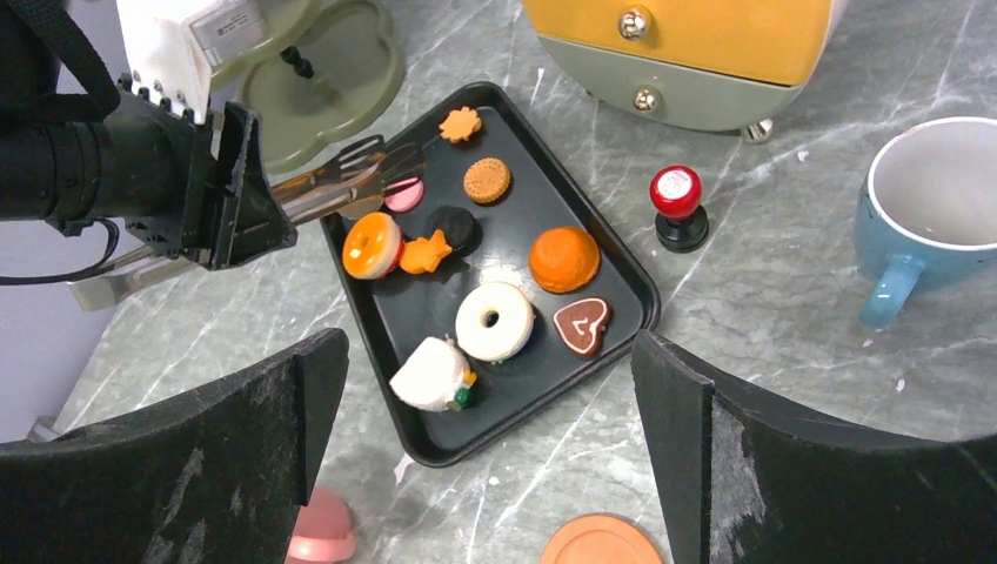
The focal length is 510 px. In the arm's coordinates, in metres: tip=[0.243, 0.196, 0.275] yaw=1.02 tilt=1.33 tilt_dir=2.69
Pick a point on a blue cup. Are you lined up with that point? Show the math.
Blue cup: at (925, 214)
Where the gripper would land if lowered straight down: (632, 449)
Gap right in the image: about 0.208 m
Gap up in the image: about 0.133 m
Image right, in the arm's axes = (cos(yaw), sin(yaw)) = (cos(1.02), sin(1.02)) = (0.523, 0.852)
Image up, in the arm's axes = (-sin(yaw), cos(yaw)) = (-0.852, 0.523)
Move = gap right * image right + gap up * image up = 0.208 * (0.523, 0.852) + 0.133 * (-0.852, 0.523) = (-0.005, 0.247) m
New position = tip + move = (0.243, 0.196) + (-0.005, 0.247) = (0.238, 0.443) m
Distance to move = sqrt((-0.005)^2 + 0.247^2) = 0.247 m
Lined up (within 0.02 m)? 0.247 >= 0.02, so no
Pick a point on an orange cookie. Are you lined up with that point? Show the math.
Orange cookie: at (486, 176)
Where the gripper would land if lowered straight down: (632, 449)
Gap right in the image: about -0.115 m
Gap up in the image: about 0.260 m
Image right, in the arm's axes = (cos(yaw), sin(yaw)) = (cos(1.02), sin(1.02)) = (0.523, 0.852)
Image up, in the arm's axes = (-sin(yaw), cos(yaw)) = (-0.852, 0.523)
Move = gap right * image right + gap up * image up = -0.115 * (0.523, 0.852) + 0.260 * (-0.852, 0.523) = (-0.282, 0.038) m
New position = tip + move = (0.243, 0.196) + (-0.282, 0.038) = (-0.039, 0.234) m
Distance to move = sqrt((-0.282)^2 + 0.038^2) = 0.285 m
Lined up (within 0.02 m)? 0.285 >= 0.02, so no
